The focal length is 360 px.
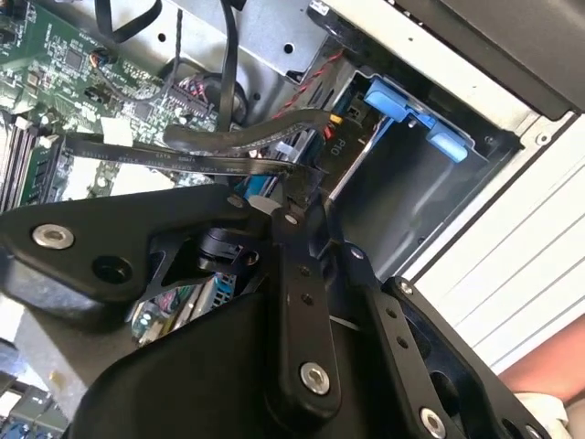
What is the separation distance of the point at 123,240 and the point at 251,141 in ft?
0.226

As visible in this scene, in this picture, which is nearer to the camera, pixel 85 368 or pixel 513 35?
pixel 85 368

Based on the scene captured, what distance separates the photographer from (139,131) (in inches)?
11.39

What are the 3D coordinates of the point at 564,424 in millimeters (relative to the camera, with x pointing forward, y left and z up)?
(523, -397, -300)

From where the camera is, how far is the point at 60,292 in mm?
63

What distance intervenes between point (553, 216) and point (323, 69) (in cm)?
26.9

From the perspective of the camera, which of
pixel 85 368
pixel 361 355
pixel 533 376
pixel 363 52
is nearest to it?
pixel 85 368

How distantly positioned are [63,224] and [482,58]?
0.428 feet

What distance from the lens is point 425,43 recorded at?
118 millimetres

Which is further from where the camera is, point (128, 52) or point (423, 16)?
point (128, 52)

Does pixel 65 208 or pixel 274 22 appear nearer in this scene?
pixel 65 208

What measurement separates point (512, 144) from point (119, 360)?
0.146 meters

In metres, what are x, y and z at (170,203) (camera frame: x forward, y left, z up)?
(0.095, 0.032, 0.004)

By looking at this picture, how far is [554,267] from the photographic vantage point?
0.350m

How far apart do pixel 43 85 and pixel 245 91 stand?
157 mm

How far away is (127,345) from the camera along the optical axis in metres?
0.067

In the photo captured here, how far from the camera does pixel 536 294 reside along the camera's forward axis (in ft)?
1.204

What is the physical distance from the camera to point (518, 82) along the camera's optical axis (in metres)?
0.122

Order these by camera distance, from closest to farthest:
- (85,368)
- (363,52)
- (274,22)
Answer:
1. (85,368)
2. (363,52)
3. (274,22)

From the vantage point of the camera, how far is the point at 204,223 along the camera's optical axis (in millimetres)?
96

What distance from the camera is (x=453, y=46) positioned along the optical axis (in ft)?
0.388

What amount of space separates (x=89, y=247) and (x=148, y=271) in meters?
0.012

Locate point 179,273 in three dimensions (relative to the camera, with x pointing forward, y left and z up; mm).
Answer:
(100, 31, -15)
